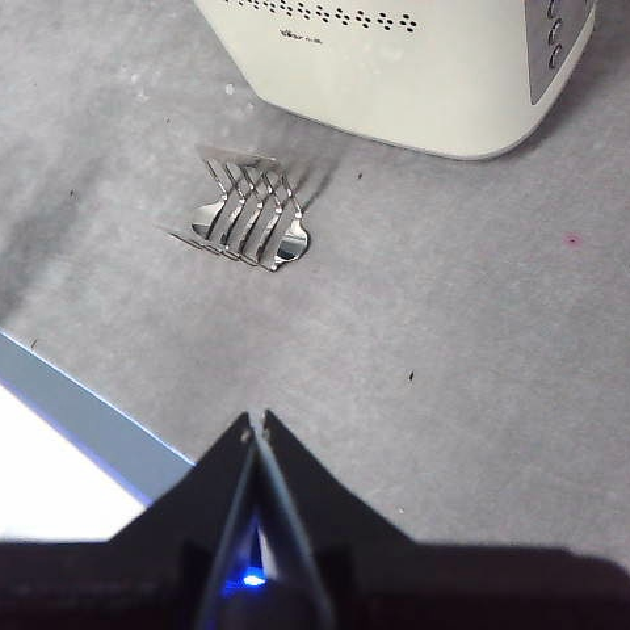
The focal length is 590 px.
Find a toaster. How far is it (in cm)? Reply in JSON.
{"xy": [418, 54], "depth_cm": 32.9}
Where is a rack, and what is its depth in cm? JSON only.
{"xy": [250, 214], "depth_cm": 49.8}
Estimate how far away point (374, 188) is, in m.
0.46
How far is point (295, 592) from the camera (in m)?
0.09
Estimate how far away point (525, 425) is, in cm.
35.6
